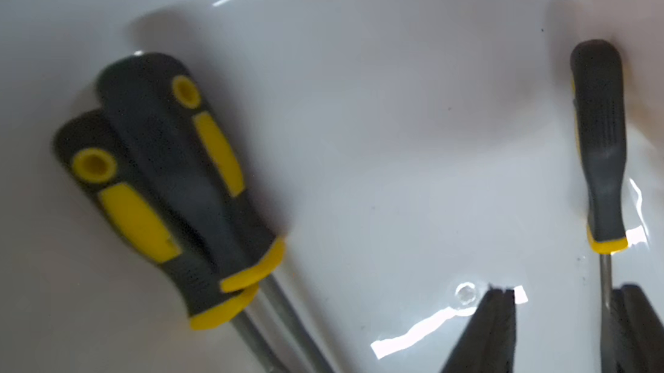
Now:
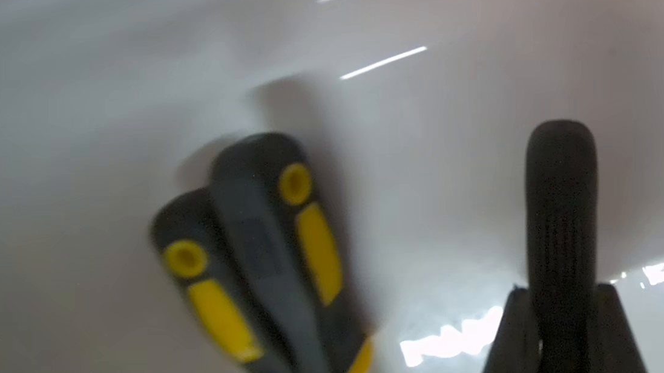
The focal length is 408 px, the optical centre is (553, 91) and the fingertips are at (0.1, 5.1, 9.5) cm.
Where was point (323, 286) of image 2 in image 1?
[227, 179]
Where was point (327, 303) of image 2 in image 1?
[233, 195]
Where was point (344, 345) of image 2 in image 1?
[256, 237]
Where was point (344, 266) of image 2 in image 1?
[246, 173]
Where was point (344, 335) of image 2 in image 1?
[254, 227]
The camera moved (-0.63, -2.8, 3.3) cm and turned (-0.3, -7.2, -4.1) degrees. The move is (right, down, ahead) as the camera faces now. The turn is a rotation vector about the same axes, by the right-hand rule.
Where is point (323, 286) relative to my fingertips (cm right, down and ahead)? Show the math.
Match in image 1: (227, 179)
Lens distortion: small
Corrected for the turn = (227, 179) rotated by (0.3, 7.2, 4.1) degrees = (299, 150)
Disparity in y = 150 - 286 = -136 px
Pixels from centre = 150 - 91 = 59 px
Depth = (focal length × move down - pixels from centre × move ahead) / disparity = (408 × (-2.8) - 59 × 3.3) / (-136) = (-1142.4 - 194.7) / (-136) = -1337.1 / (-136) = 9.8 cm
Right of the camera ≈ -5.6 cm
Down from the camera ≈ 4.4 cm
Offset = (right, down, depth) - fingertips = (-5.6, 4.4, 9.8) - (0.1, 5.1, 9.5) = (-5.7, -0.7, 0.3) cm
Would the fingertips close on that exact spot? no
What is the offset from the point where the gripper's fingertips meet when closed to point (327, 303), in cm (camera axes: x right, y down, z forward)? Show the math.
Match in image 1: (233, 195)
Lens distortion: small
Corrected for the turn = (233, 195) rotated by (0.3, 7.2, 4.1) degrees = (303, 165)
Disparity in y = 165 - 303 = -138 px
Pixels from centre = 165 - 91 = 74 px
Depth = (focal length × move down - pixels from centre × move ahead) / disparity = (408 × (-2.8) - 74 × 3.3) / (-138) = (-1142.4 - 244.2) / (-138) = -1386.6 / (-138) = 10.0 cm
Right of the camera ≈ -5.5 cm
Down from the camera ≈ 4.9 cm
Offset = (right, down, depth) - fingertips = (-5.5, 4.9, 10.0) - (0.1, 5.1, 9.5) = (-5.6, -0.2, 0.5) cm
Would the fingertips close on that exact spot? no
